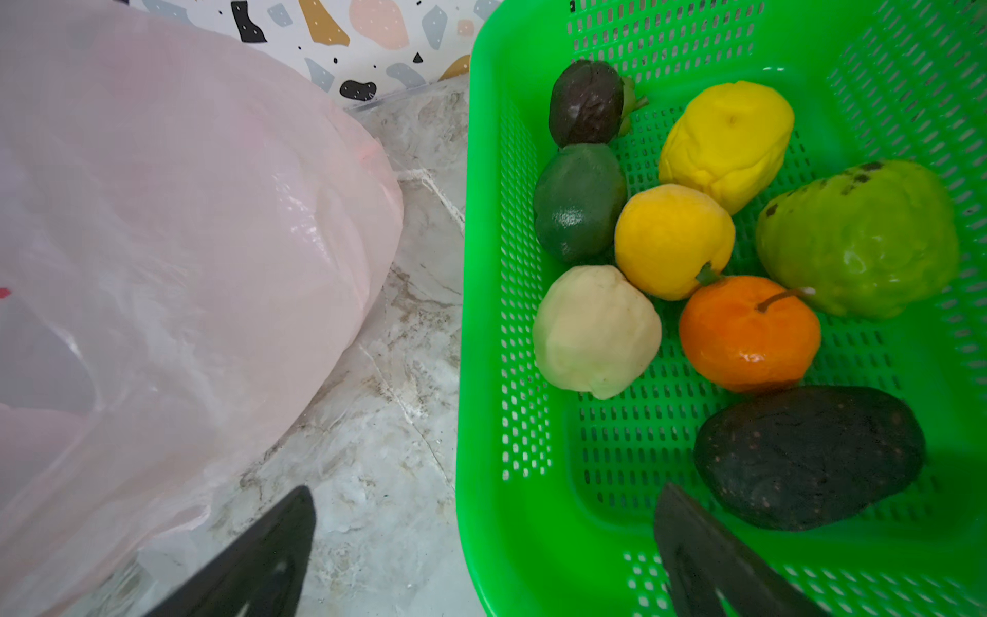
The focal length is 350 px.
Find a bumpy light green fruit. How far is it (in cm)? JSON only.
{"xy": [855, 236], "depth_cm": 15.9}
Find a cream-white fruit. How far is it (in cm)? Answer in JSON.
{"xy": [598, 322], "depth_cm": 17.5}
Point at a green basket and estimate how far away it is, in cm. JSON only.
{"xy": [567, 461], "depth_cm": 21.5}
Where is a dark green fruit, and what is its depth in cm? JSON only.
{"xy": [807, 453], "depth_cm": 14.5}
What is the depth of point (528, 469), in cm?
17.3
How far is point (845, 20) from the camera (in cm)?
22.1
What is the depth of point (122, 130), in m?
0.14
